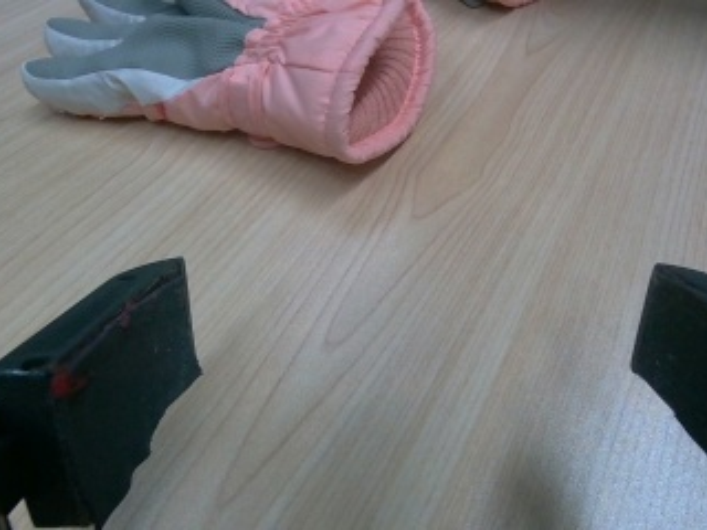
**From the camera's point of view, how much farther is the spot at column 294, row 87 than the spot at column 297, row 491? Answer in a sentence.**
Compared with the spot at column 297, row 491, the spot at column 294, row 87 is farther from the lens by 56 mm.

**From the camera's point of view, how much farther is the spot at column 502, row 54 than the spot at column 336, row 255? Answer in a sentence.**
Compared with the spot at column 336, row 255, the spot at column 502, row 54 is farther from the lens by 74 mm.

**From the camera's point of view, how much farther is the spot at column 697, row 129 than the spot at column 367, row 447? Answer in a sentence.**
Compared with the spot at column 367, row 447, the spot at column 697, row 129 is farther from the lens by 66 mm.

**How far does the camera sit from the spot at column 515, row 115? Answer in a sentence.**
Measured from the camera, the spot at column 515, row 115 is 208 mm away.

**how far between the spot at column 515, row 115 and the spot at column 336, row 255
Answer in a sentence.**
The estimated distance from the spot at column 336, row 255 to the spot at column 515, row 115 is 107 mm.

